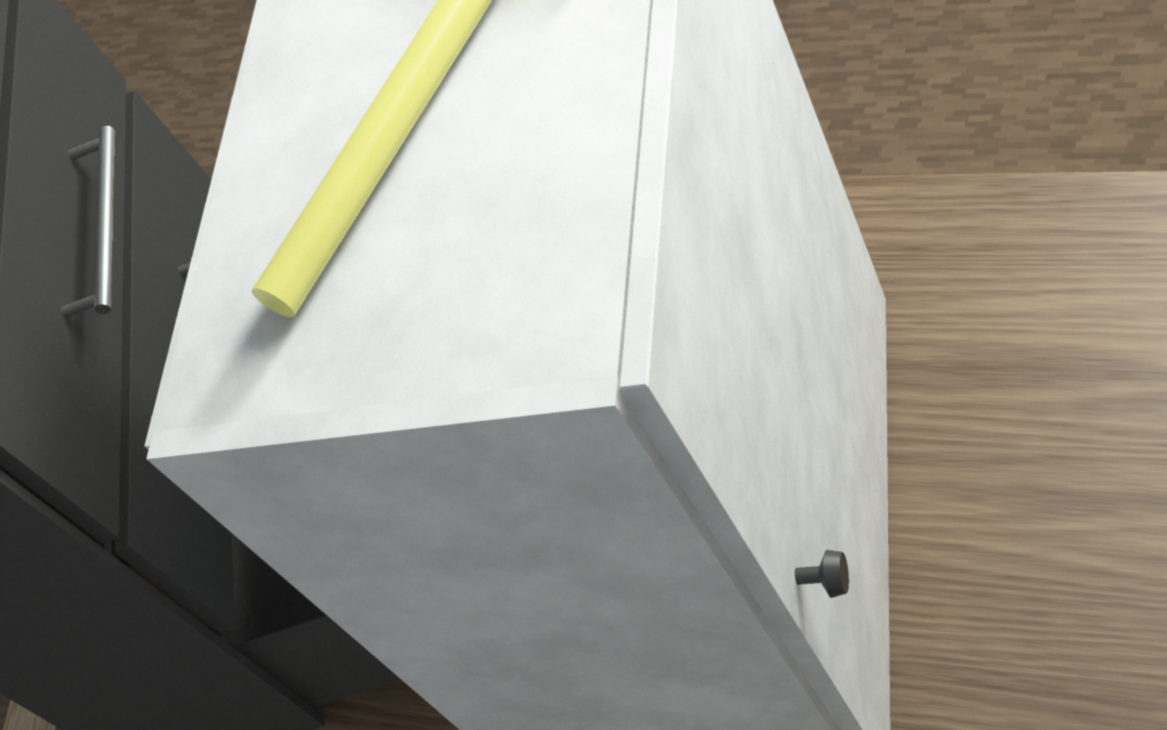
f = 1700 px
Question: What depth does the camera see point x=898, y=143 at?
Answer: In camera coordinates, point x=898, y=143 has a depth of 8.7 ft.

Question: distance from camera to point x=991, y=145?
Answer: The distance from the camera to point x=991, y=145 comes out to 8.5 ft.

Question: I'd like to know the distance between point x=991, y=145 and point x=898, y=143.
Answer: The distance from point x=991, y=145 to point x=898, y=143 is 0.5 ft.

Question: How much more depth does point x=862, y=213 have than point x=156, y=380?
Answer: Measured from the camera, point x=862, y=213 sits behind point x=156, y=380 by 0.6 ft.

Question: Find which of point x=81, y=411 and point x=963, y=188 lies farther from the camera.
Answer: Of point x=81, y=411 and point x=963, y=188, the one farther from the camera is point x=963, y=188.

